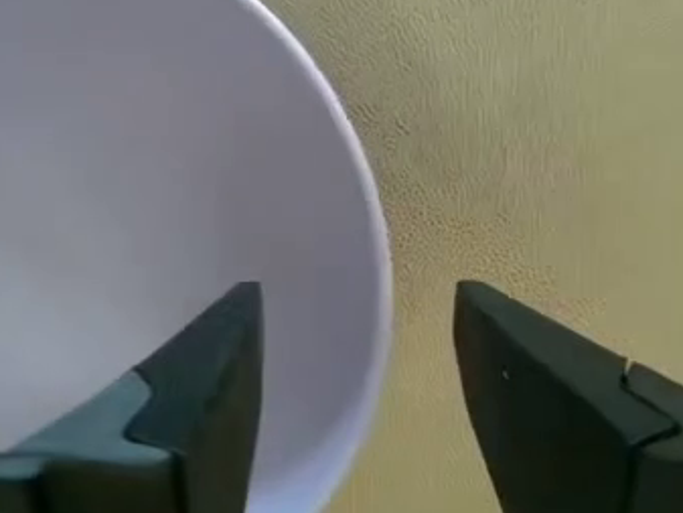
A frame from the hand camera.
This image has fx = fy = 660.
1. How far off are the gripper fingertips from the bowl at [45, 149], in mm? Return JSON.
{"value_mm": 102}
